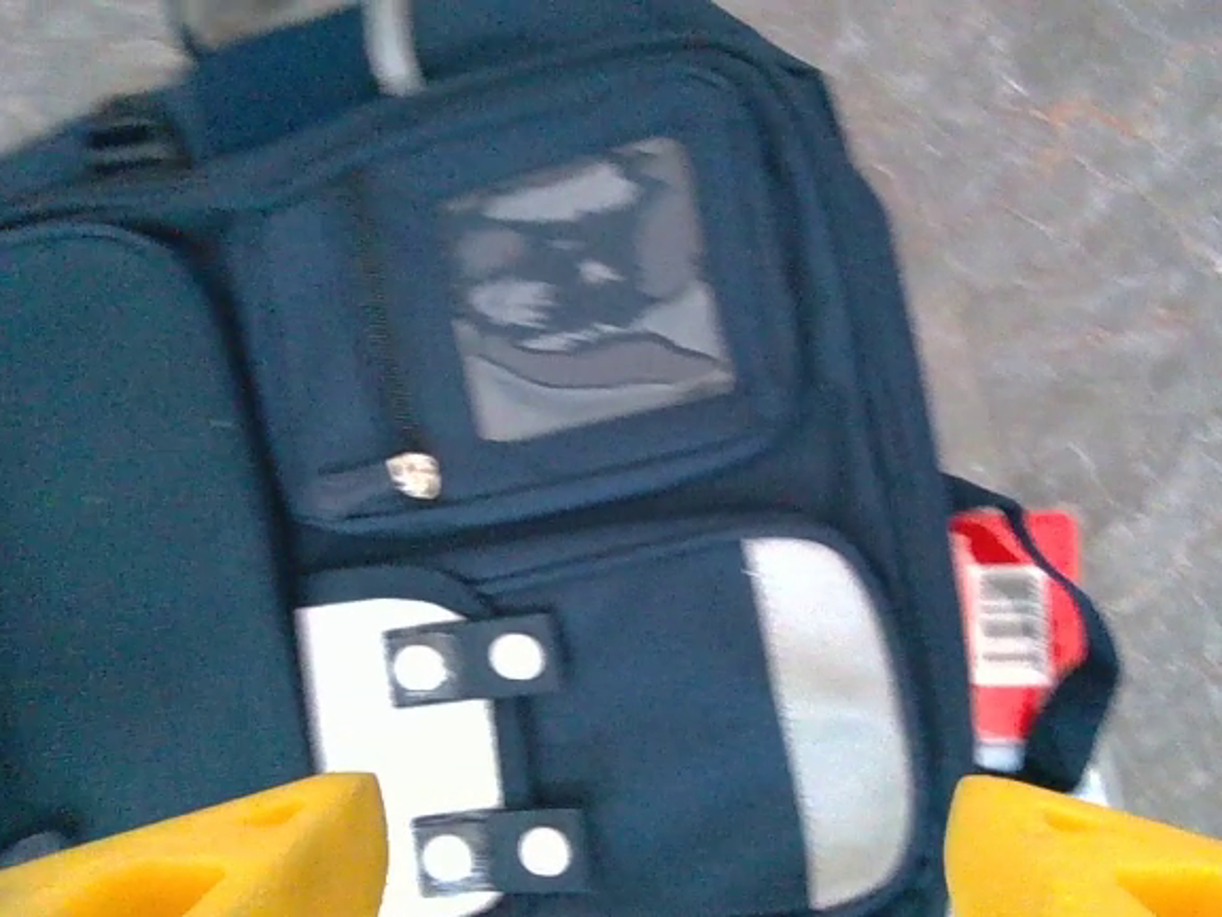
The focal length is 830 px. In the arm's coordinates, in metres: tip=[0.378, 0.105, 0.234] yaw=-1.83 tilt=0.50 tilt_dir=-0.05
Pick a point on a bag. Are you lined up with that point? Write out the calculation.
Bag: pixel (457, 440)
Going straight down, the gripper lands at: (724, 642)
Error right in the picture ≈ -0.082 m
Error up in the picture ≈ 0.060 m
Picture right, in the arm's axes = (cos(yaw), sin(yaw)) = (cos(-1.83), sin(-1.83)) = (-0.256, -0.967)
Picture up, in the arm's axes = (-sin(yaw), cos(yaw)) = (0.967, -0.256)
Move = error right × picture right + error up × picture up = -0.082 × (-0.256, -0.967) + 0.060 × (0.967, -0.256) = (0.079, 0.064) m
Target = tip + move = (0.378, 0.105) + (0.079, 0.064) = (0.457, 0.169) m
Distance to move = √(0.079² + 0.064²) = 0.102 m
Lined up (within 0.02 m)? 0.102 ≥ 0.02, so no
